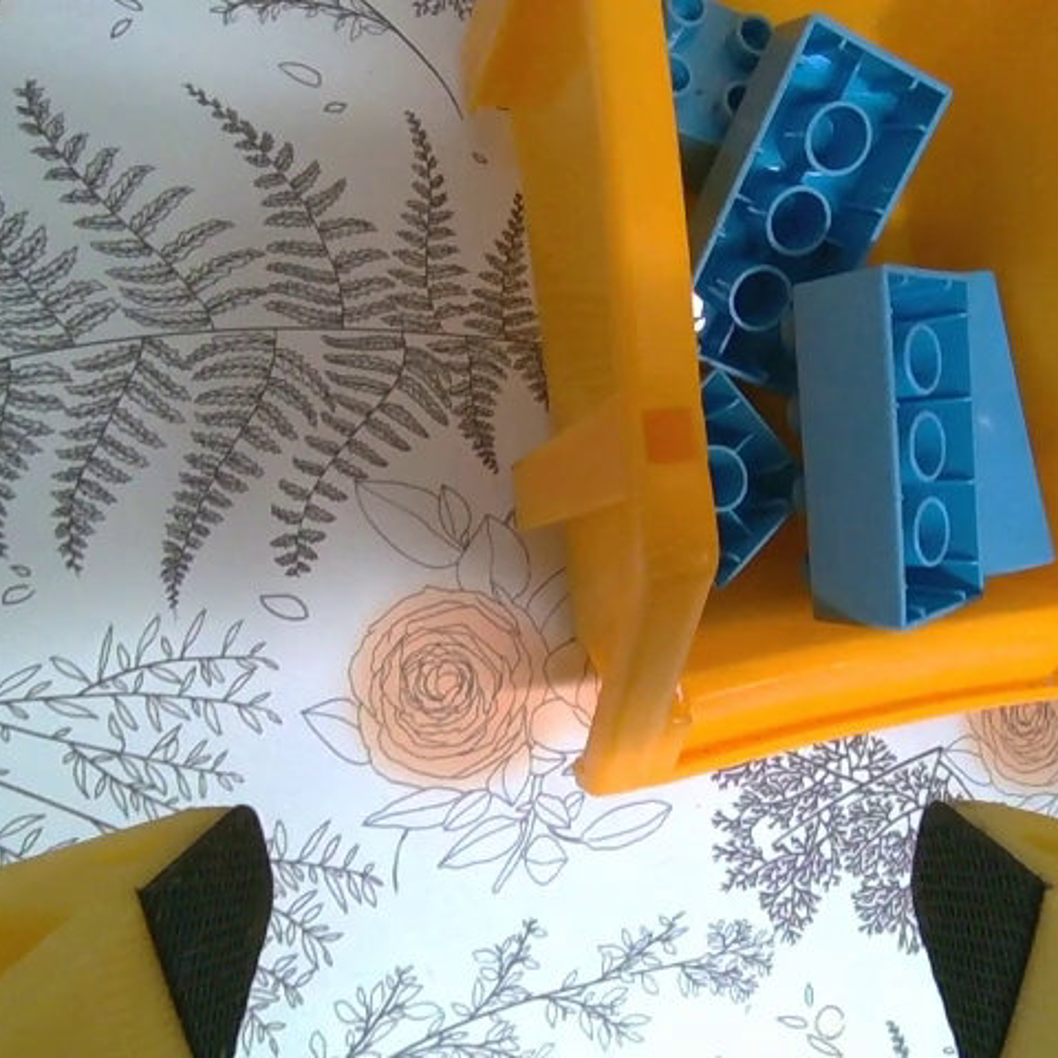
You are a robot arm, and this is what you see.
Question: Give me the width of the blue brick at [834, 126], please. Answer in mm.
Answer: About 35 mm.

